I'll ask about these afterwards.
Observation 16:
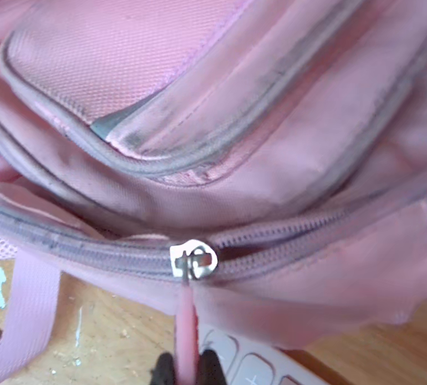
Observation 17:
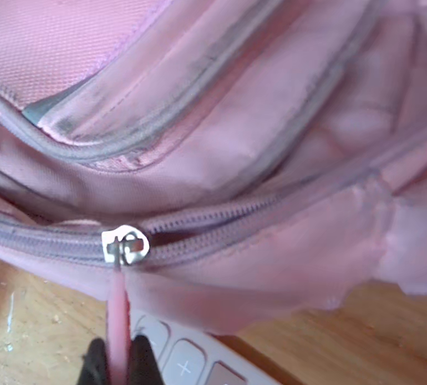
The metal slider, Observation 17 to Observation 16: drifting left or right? Right
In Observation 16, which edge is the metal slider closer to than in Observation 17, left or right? Right
